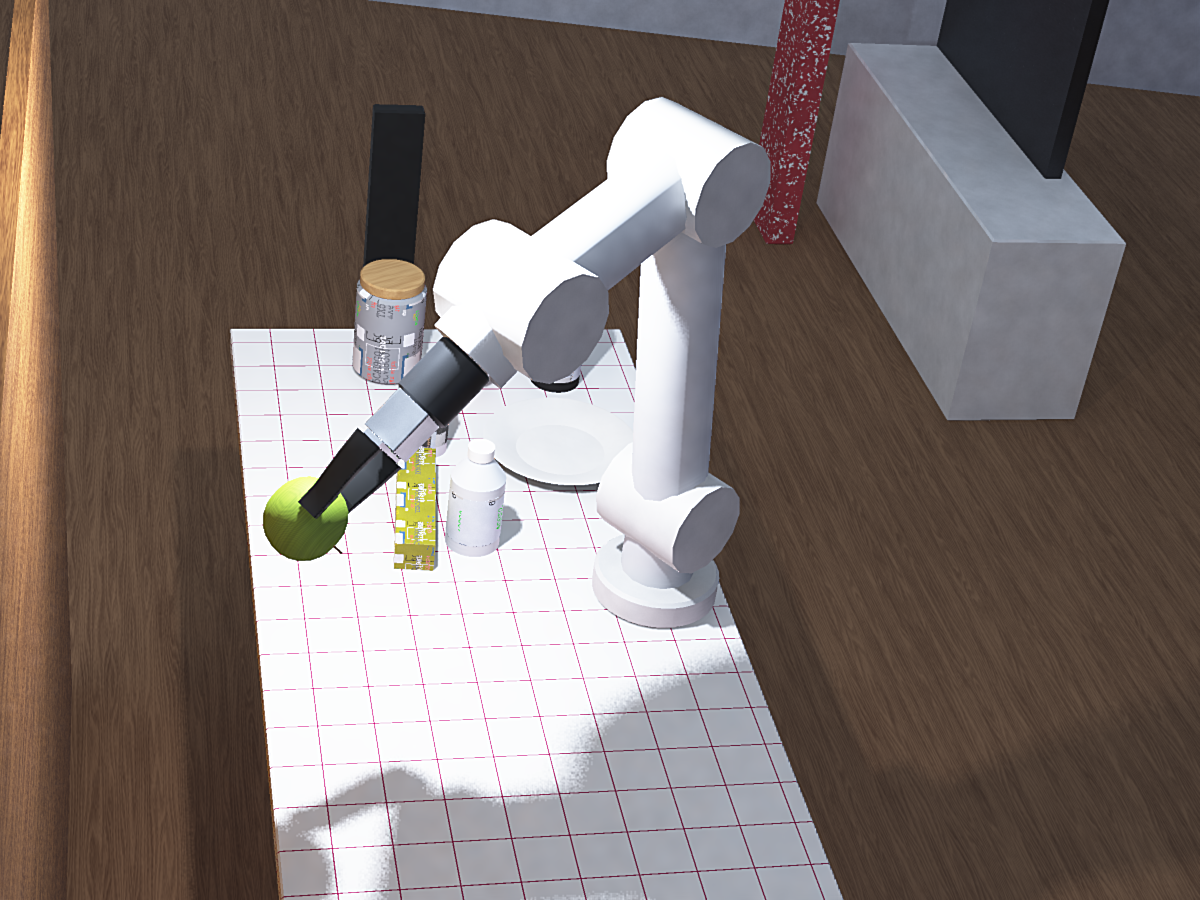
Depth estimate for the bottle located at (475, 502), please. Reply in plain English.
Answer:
It's roughly 226 centimetres from the lens.
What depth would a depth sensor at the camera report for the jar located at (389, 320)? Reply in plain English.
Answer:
That's 252 centimetres.
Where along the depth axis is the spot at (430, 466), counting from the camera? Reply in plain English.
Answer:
About 238 centimetres.
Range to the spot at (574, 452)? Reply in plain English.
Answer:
250 centimetres from the camera.
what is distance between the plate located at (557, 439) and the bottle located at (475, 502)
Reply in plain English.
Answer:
Somewhere around 28 centimetres.
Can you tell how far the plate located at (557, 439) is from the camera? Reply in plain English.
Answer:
Maybe 252 centimetres.
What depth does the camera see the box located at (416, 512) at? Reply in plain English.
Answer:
The box located at (416, 512) sits about 230 centimetres away.
